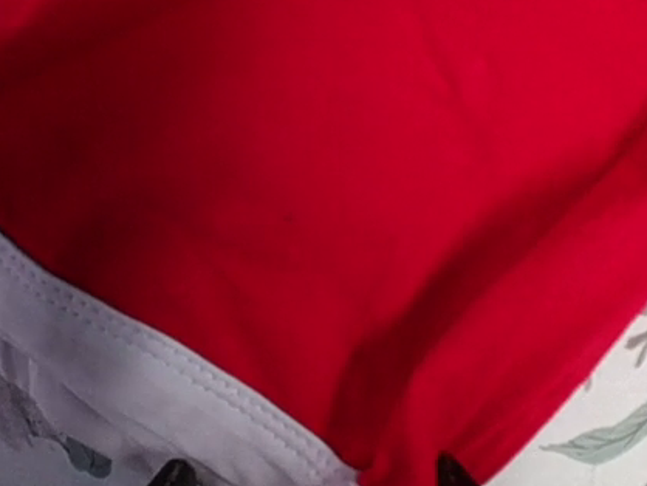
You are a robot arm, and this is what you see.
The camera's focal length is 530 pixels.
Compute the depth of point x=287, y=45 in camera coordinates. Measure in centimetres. 8.5 cm.
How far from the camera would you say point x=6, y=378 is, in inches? 4.1 in.
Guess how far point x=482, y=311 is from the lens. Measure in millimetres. 87 mm.
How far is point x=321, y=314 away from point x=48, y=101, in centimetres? 6.6 cm.
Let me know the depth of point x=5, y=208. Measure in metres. 0.094 m.
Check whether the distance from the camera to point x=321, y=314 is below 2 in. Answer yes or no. No.
